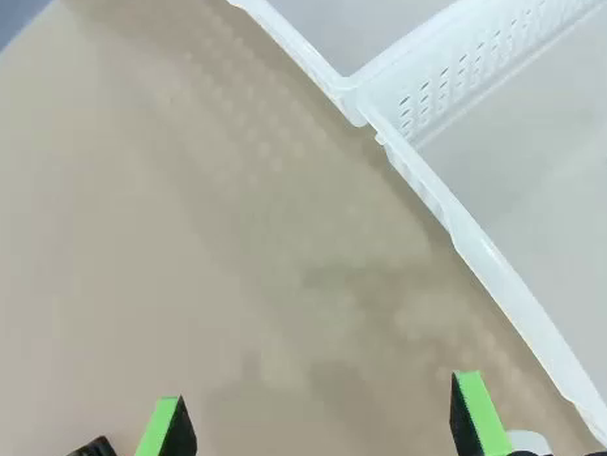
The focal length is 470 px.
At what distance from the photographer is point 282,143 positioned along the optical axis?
0.870ft

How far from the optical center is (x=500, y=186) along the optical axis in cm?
23.7

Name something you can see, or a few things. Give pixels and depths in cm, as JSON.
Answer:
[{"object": "baskets", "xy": [543, 203], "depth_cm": 23.1}]

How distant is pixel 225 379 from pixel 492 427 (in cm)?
17.2

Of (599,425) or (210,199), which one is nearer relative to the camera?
(599,425)

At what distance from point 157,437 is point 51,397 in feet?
0.65

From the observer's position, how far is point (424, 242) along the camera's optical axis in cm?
24.3

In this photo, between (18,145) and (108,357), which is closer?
(108,357)

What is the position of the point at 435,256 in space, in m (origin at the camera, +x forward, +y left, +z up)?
(0.240, -0.069, -0.014)

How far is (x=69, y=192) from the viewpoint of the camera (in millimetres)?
286

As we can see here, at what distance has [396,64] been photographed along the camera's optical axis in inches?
7.16

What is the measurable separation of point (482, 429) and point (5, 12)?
2.20m

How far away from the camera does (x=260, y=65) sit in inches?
10.87

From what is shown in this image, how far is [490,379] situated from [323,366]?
8.9 cm

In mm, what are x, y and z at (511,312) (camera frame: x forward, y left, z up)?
(163, -78, -30)

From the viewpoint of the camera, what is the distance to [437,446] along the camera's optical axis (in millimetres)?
223

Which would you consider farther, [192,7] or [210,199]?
[192,7]

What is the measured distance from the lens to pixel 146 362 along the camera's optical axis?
0.26 m
